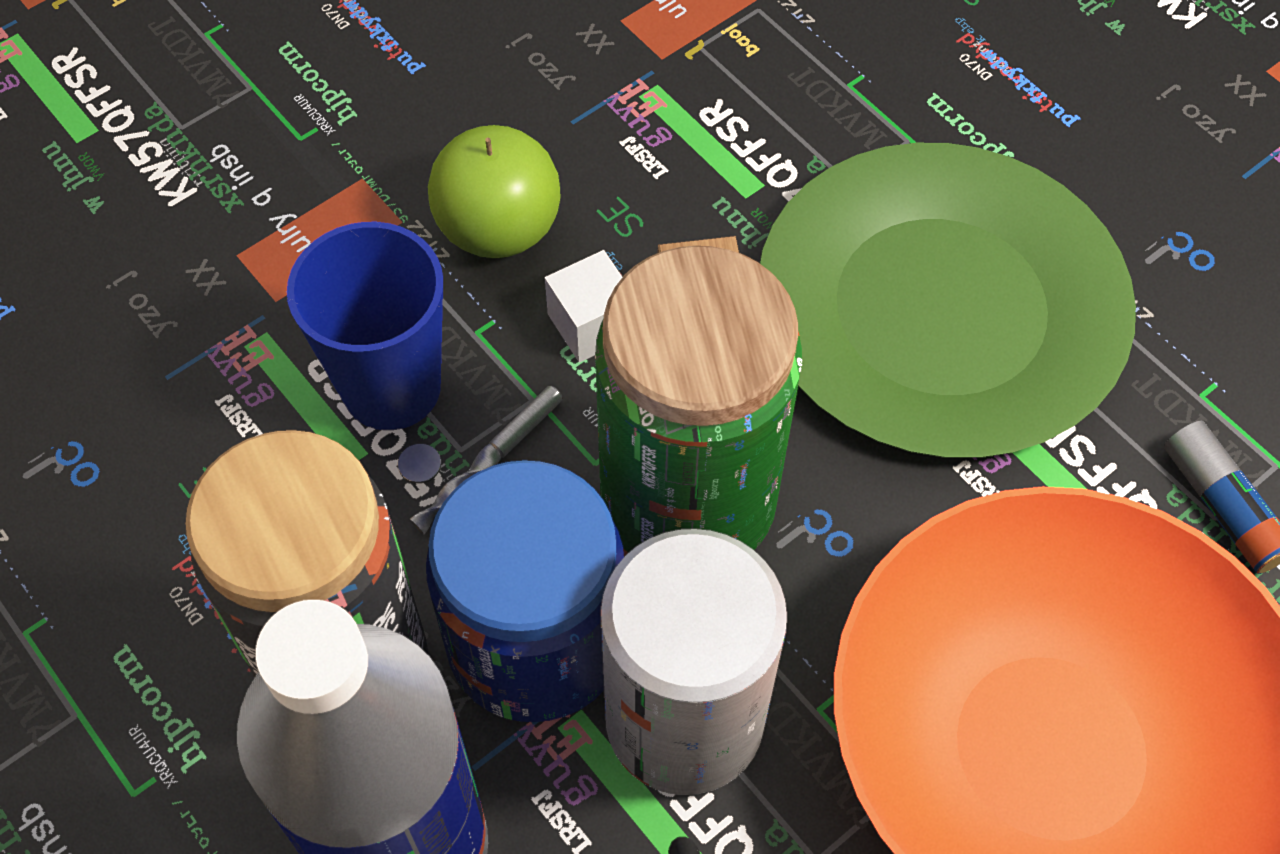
Operator: Does the camera see the can at 690,658 at a greater distance than point 957,698?
A. No B. Yes
Robot: A
Operator: Estimate depth: point 766,465.
A. 1089 mm B. 639 mm
Robot: B
Operator: The bowl at 1063,684 is how far from the camera?
A. 684 mm B. 1026 mm
Robot: A
